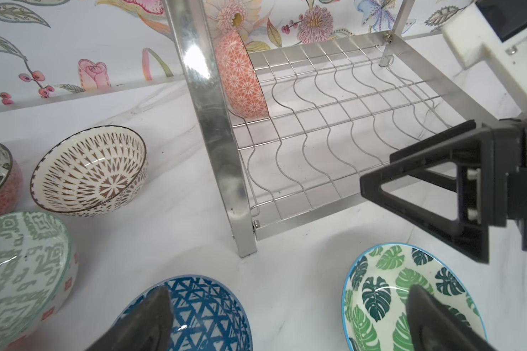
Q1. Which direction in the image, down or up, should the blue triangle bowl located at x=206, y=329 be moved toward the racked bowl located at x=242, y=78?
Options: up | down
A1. up

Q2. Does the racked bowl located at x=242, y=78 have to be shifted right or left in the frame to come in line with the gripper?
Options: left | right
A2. right

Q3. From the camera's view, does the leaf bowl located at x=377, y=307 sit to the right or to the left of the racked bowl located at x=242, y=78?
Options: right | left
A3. right

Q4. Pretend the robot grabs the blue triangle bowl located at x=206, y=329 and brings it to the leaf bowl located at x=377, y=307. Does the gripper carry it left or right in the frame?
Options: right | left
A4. right

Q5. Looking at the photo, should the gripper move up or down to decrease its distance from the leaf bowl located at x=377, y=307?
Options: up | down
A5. down

